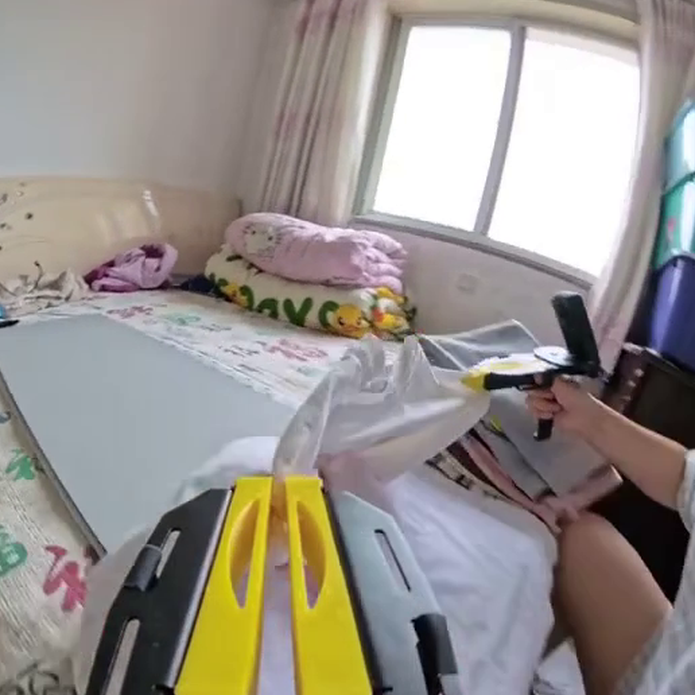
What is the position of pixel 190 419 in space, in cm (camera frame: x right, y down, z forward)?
(-27.6, 11.8, 62.2)

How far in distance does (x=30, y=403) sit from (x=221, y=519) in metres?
0.726

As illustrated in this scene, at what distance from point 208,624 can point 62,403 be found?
0.728m

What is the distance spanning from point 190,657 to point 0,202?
230.6cm

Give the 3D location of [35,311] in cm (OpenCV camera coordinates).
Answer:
(-125.4, -24.7, 125.3)

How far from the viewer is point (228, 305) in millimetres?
1833

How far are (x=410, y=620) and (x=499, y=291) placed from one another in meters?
2.088

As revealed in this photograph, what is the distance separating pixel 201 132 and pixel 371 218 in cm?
129.9

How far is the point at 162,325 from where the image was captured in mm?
1290

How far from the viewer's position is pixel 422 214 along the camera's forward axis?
2401 mm

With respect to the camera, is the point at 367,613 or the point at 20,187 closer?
the point at 367,613

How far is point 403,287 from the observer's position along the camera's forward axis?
197.8cm

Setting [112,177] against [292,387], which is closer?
[292,387]

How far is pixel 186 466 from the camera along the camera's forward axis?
0.484 meters

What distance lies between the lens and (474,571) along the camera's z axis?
402mm

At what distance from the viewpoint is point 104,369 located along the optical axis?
2.528ft

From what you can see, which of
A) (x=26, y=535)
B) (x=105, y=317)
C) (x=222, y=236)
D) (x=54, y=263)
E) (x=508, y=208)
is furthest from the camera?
(x=222, y=236)

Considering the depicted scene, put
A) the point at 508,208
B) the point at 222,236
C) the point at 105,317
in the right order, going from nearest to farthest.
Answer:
the point at 105,317 < the point at 508,208 < the point at 222,236

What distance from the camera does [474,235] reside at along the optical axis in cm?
215.9

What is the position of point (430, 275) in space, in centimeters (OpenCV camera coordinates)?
(46.2, -41.4, 215.3)

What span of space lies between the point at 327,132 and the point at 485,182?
94.6 centimetres

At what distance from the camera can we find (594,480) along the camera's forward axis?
2.002 feet

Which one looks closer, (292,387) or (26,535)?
(26,535)
